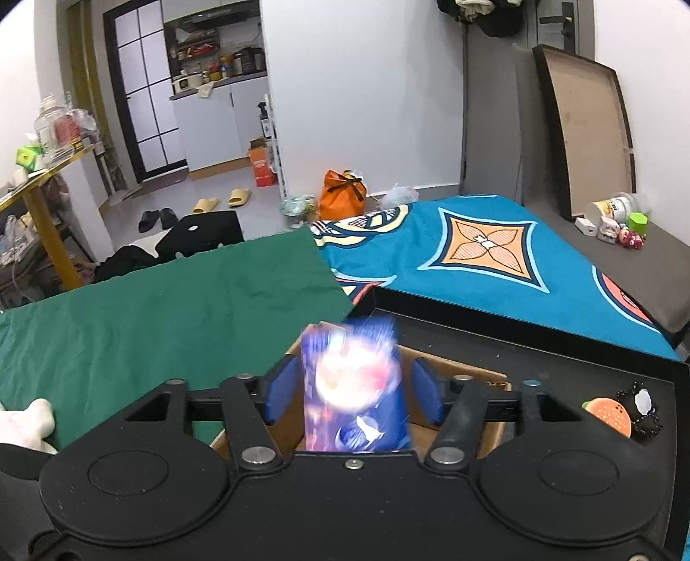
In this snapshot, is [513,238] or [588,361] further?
[513,238]

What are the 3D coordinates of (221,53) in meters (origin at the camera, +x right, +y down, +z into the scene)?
(-1.159, -2.016, 2.072)

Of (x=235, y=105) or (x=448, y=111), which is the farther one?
(x=235, y=105)

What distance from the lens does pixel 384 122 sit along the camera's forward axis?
136.8cm

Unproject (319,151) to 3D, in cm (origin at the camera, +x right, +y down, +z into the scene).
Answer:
(-16.7, -62.4, 140.1)

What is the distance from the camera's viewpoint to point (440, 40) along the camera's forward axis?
114.4 cm

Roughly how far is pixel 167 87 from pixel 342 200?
7.745 ft

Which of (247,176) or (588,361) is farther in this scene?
(247,176)

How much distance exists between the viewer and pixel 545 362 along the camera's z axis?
29.9cm

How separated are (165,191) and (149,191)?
0.265 metres

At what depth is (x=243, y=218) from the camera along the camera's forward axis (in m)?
1.663

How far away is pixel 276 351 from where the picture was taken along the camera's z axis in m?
0.366

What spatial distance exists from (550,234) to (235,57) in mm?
2748

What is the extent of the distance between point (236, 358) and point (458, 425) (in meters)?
0.343

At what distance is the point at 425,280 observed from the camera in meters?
0.440

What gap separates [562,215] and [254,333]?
2.240 ft

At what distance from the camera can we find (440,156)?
153.9 cm

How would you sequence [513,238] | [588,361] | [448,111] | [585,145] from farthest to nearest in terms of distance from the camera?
[448,111]
[585,145]
[513,238]
[588,361]

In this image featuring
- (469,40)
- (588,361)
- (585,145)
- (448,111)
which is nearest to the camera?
(588,361)

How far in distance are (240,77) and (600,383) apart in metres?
2.709

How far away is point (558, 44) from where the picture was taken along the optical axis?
685mm

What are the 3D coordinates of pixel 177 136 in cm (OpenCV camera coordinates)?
(-168.4, -141.5, 246.6)

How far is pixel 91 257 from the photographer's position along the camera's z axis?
1.299m
